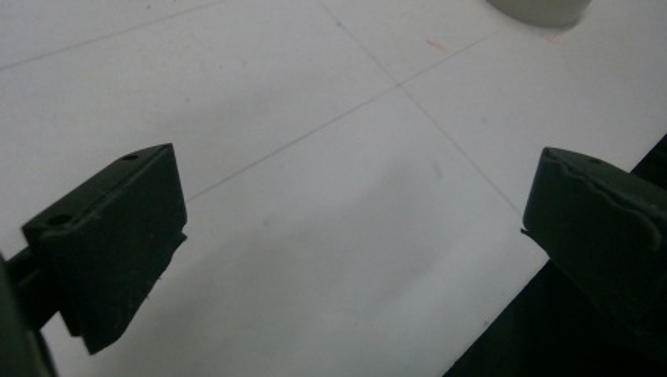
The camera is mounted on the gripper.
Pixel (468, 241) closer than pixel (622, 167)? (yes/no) yes
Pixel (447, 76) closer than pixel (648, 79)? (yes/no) yes
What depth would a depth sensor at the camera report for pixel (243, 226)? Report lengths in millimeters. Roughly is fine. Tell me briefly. About 129 mm.
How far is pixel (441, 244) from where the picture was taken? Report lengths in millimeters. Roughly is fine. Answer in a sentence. I'd say 142 mm.
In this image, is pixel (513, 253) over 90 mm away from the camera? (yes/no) yes
